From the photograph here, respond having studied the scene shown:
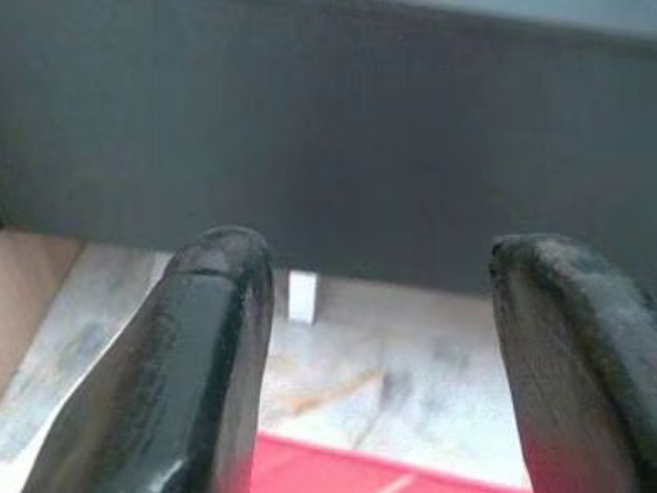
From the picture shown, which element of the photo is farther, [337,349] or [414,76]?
[337,349]

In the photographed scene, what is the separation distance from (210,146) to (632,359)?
61.4 cm

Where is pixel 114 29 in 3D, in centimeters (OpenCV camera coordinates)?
(-18.1, -18.4, 57.4)

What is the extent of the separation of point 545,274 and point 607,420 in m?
0.02

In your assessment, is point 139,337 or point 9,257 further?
point 9,257

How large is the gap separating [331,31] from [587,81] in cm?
21.7

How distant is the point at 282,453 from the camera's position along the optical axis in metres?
0.38

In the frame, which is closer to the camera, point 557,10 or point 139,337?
point 139,337

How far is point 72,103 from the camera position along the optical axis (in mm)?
634

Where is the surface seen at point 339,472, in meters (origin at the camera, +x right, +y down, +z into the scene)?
(0.006, 0.125, 0.372)

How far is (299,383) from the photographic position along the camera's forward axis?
91.2 cm

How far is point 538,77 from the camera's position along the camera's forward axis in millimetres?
557

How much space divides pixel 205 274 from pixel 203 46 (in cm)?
53.7

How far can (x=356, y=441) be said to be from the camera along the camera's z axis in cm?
85.6

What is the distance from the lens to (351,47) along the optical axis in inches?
22.01

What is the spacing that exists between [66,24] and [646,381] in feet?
2.00

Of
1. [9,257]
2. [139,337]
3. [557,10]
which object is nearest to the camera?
[139,337]

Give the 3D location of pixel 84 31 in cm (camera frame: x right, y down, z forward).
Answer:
(-20.8, -18.4, 57.8)

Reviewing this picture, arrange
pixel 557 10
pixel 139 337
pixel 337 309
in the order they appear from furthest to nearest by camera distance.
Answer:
pixel 337 309, pixel 557 10, pixel 139 337

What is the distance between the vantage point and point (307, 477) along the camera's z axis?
14.53 inches

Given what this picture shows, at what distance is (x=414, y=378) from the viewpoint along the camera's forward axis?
0.93 meters

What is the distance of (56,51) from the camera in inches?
23.47
